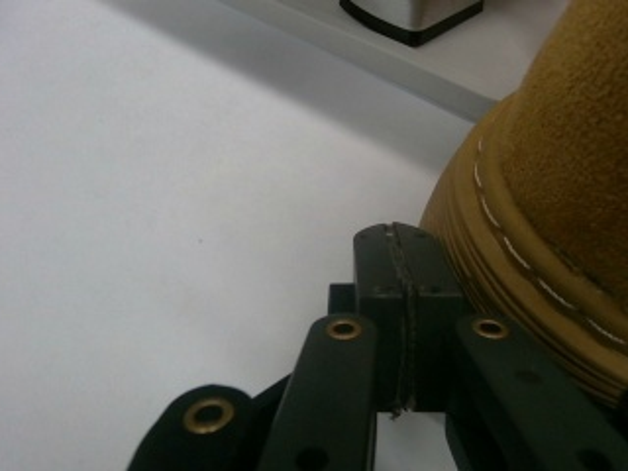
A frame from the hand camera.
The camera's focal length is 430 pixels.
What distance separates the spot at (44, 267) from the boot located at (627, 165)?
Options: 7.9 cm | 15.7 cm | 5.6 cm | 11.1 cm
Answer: 15.7 cm
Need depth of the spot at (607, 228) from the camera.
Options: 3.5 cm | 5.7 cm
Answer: 5.7 cm
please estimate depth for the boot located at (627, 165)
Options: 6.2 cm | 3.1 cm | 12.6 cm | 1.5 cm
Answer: 6.2 cm
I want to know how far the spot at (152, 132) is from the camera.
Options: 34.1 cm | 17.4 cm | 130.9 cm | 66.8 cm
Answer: 17.4 cm
